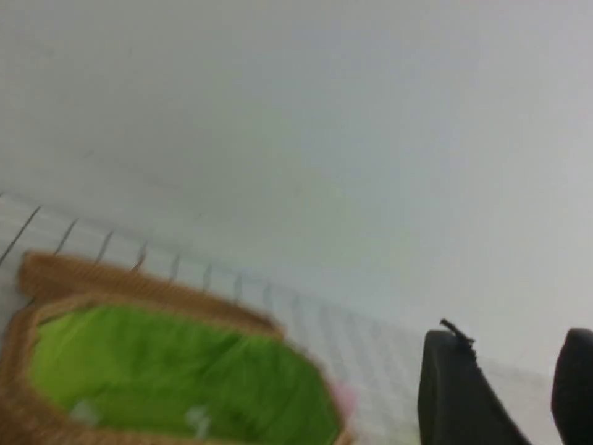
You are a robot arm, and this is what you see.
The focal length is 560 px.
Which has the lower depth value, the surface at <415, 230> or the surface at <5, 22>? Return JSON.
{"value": "surface at <5, 22>"}

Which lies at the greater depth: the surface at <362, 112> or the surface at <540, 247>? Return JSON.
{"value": "surface at <540, 247>"}

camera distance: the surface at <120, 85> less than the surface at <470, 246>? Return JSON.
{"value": true}

